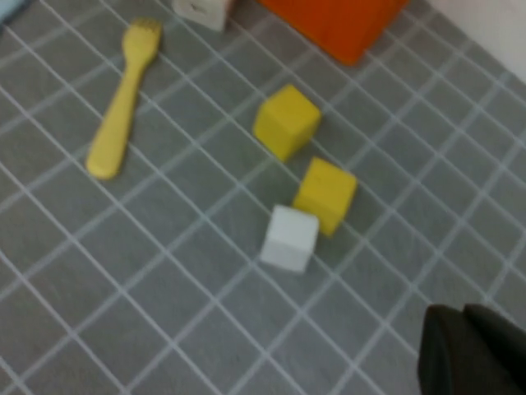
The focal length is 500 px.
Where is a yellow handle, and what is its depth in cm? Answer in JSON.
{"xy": [108, 147], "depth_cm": 37.1}
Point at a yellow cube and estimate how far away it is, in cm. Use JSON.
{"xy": [288, 121], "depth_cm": 38.1}
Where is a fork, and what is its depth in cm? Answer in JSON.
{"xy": [141, 40], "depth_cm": 41.9}
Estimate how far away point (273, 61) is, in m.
0.45
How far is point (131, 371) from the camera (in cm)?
31.7
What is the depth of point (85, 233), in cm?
34.8
